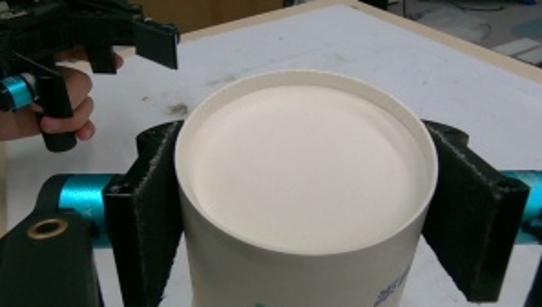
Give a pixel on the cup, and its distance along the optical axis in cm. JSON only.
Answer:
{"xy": [309, 254], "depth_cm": 7.1}

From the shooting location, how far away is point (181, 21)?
6.079 feet

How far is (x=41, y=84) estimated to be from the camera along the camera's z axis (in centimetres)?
19.3

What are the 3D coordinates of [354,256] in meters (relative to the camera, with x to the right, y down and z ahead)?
(0.015, 0.019, 0.073)

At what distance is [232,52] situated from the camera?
20.67 inches

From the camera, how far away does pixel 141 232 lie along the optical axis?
74 millimetres

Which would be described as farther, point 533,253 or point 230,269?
point 533,253

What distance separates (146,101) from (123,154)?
0.317ft

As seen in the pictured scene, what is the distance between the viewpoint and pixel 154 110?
41.8 cm

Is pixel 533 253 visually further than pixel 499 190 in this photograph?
Yes

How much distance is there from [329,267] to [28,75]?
189 millimetres

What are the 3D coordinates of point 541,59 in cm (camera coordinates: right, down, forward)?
(102.7, -35.7, 152.8)

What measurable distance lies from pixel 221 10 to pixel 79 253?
6.415ft

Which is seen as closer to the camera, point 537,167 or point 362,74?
point 537,167

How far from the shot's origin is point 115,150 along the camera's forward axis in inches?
14.33

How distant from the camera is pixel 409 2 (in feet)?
8.507

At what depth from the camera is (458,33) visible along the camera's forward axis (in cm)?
216.9

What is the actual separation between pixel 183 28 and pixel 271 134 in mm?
1925
